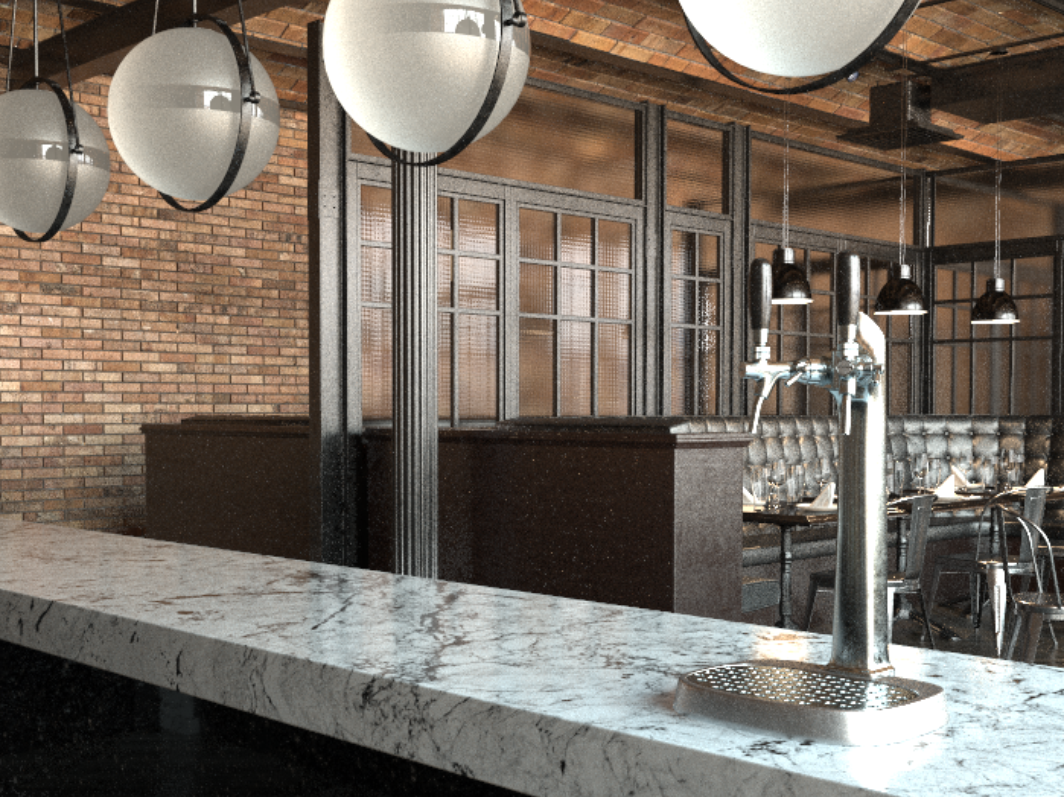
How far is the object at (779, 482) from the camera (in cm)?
669.4
